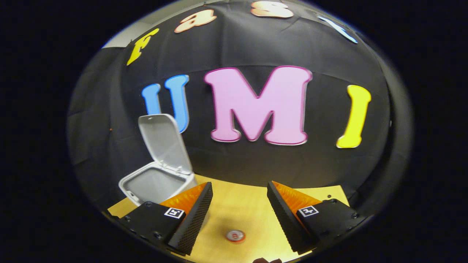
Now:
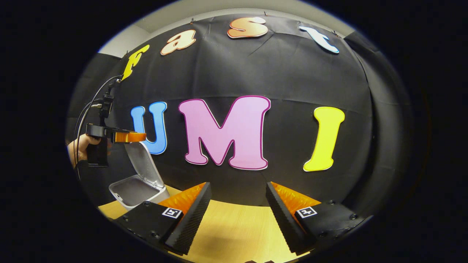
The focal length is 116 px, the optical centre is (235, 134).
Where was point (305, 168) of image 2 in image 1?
[338, 145]
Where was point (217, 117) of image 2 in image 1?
[253, 85]
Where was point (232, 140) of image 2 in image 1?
[271, 111]
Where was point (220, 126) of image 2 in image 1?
[257, 95]
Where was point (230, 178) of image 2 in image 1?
[265, 156]
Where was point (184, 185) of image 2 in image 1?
[209, 168]
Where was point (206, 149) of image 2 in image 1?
[239, 123]
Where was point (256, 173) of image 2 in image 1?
[293, 149]
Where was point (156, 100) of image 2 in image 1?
[174, 74]
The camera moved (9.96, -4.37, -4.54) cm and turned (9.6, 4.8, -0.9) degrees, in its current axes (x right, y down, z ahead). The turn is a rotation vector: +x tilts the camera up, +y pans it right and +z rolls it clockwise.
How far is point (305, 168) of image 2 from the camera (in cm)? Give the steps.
Same point in image 1: (338, 145)
Lens distortion: too large to triangulate
Estimated depth ≈ 40.3 cm
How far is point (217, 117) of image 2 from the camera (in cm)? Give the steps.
Same point in image 1: (253, 85)
Lens distortion: too large to triangulate
Estimated depth ≈ 41.7 cm
